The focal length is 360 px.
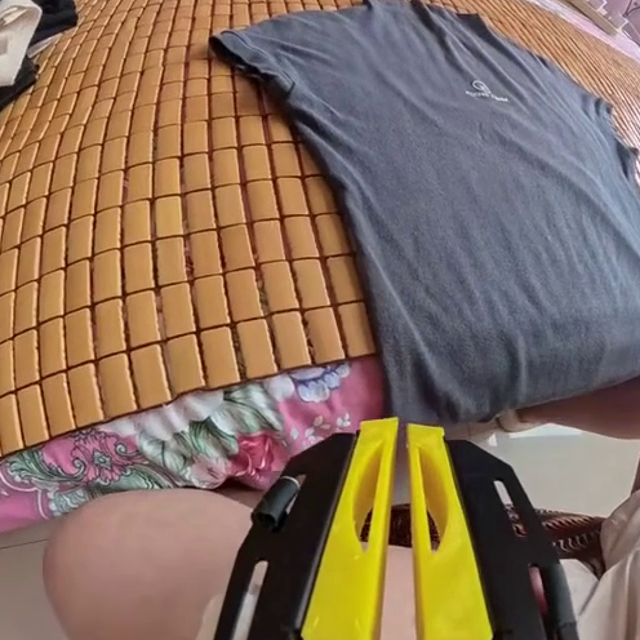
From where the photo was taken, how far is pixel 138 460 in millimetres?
276

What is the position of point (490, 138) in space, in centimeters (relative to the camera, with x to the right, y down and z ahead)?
(21.1, -26.0, 43.9)

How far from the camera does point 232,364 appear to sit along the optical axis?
0.289 m

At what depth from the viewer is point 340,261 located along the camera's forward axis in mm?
341

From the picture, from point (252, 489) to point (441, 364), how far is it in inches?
8.26

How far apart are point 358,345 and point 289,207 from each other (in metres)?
0.152

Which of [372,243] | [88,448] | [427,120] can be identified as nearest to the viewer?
[88,448]

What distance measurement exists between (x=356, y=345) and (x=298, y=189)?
0.171 m

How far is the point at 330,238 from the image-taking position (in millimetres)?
350

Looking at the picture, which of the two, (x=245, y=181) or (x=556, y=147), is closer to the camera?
(x=245, y=181)

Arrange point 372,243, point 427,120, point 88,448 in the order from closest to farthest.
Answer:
point 88,448, point 372,243, point 427,120

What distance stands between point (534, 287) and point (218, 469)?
0.371m

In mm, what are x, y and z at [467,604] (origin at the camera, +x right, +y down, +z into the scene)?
(26, 53, 50)

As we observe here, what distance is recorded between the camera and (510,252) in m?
0.372

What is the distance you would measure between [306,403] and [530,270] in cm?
28.7

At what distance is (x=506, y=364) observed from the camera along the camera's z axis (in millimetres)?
334

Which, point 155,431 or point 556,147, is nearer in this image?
point 155,431

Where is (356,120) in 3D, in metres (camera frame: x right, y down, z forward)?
(0.031, -0.237, 0.408)

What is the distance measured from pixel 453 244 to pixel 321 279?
0.468 feet

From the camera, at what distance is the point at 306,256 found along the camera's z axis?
0.338 meters

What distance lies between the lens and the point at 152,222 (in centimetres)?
33.5

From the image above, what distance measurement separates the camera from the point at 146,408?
0.891 feet
